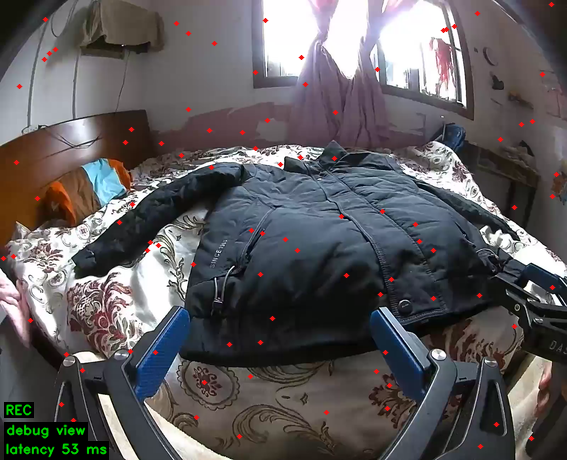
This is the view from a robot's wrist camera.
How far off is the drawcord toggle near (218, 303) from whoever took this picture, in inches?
7.4 inches
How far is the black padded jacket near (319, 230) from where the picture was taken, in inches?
9.1 inches
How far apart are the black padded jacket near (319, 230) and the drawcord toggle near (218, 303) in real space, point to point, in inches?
5.0 inches
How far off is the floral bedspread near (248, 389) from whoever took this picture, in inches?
6.8 inches
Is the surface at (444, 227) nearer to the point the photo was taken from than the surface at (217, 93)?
Yes
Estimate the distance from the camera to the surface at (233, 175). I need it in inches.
15.3 inches
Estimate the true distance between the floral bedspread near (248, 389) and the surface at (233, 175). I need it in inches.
13.7 inches
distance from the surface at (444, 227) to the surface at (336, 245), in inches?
5.7 inches
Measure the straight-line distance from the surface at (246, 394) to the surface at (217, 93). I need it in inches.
64.2 inches
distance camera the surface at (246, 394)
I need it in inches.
6.7 inches
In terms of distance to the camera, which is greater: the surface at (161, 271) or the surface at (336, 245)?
The surface at (161, 271)
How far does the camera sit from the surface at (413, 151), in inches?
44.0 inches
